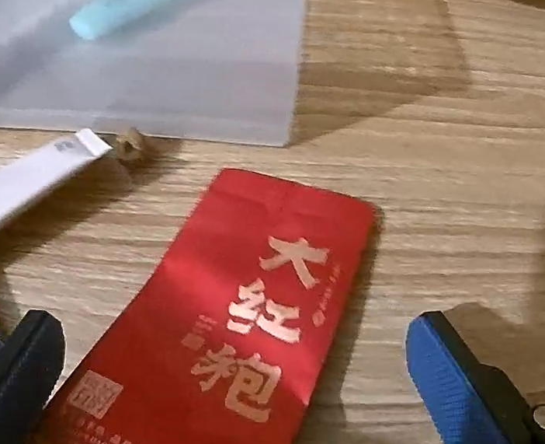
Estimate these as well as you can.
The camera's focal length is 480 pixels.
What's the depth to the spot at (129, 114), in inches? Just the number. 6.3
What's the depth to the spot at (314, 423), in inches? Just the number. 4.6
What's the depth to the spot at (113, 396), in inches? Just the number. 4.1
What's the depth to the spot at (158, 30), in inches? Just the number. 5.0
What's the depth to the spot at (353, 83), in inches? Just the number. 7.4
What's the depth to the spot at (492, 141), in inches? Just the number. 6.8
